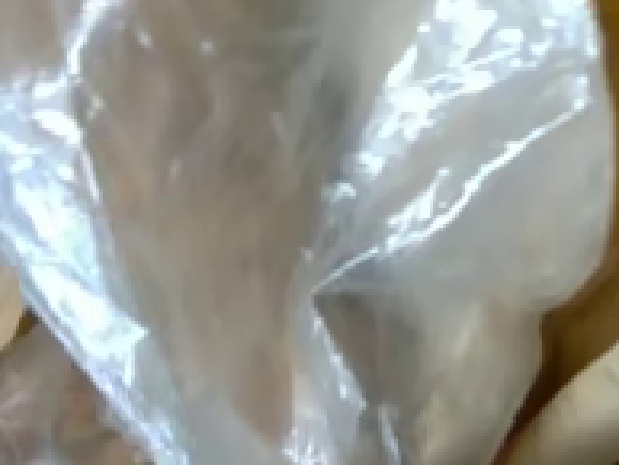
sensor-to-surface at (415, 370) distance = 3.3in
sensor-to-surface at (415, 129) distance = 3.3in
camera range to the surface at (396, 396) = 3.3in
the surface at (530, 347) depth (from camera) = 3.1in
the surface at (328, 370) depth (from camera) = 3.4in
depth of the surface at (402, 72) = 3.3in
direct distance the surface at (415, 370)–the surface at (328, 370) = 0.3in
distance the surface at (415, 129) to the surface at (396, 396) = 0.8in
